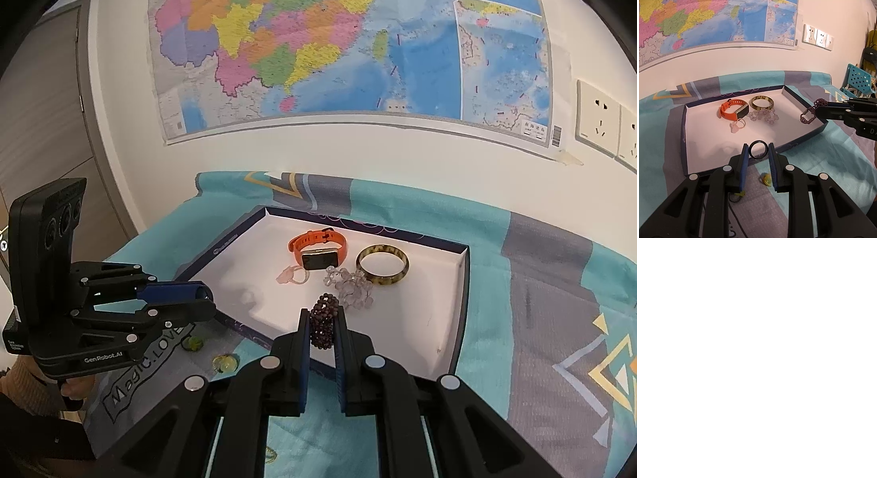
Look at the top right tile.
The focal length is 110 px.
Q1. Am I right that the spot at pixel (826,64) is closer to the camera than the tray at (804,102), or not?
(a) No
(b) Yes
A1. (a)

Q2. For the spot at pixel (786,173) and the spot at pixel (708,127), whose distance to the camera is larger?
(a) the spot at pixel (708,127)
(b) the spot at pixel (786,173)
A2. (a)

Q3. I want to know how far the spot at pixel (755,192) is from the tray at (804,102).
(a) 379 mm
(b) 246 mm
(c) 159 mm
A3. (b)

